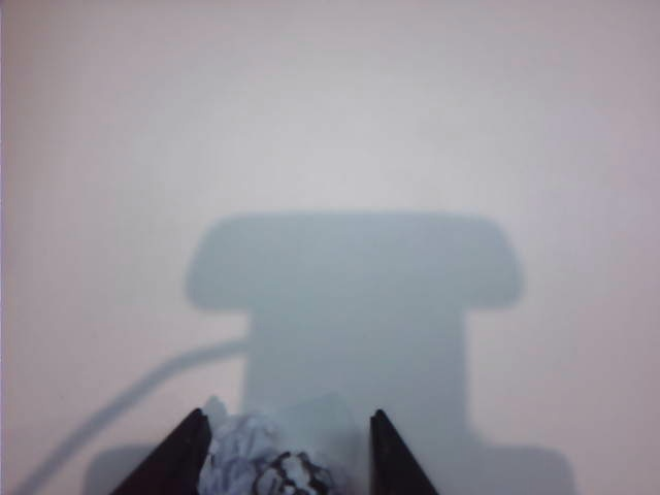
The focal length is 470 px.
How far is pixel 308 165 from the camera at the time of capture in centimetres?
12.9

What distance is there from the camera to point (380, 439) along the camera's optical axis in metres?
0.102

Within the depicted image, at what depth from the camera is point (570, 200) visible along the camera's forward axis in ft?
0.419

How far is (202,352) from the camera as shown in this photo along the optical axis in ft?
0.381

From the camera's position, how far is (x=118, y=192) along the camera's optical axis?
0.412 ft

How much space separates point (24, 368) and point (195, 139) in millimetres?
71

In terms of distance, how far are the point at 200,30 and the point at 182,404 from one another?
0.104 metres

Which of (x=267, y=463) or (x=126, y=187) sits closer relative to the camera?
(x=267, y=463)

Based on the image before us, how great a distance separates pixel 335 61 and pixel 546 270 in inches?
3.25

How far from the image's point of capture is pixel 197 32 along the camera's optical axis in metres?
0.138

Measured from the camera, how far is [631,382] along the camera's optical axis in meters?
0.116

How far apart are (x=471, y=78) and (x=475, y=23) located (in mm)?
19

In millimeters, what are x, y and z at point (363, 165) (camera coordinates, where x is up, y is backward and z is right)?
(22, -129, 8)

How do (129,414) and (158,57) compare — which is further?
(158,57)

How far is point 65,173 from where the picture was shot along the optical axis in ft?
0.415

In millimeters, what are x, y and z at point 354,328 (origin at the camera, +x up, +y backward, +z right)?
(-21, -118, 5)

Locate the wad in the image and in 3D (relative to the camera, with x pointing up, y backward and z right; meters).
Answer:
(257,458), at (-0.045, -0.100, -0.017)
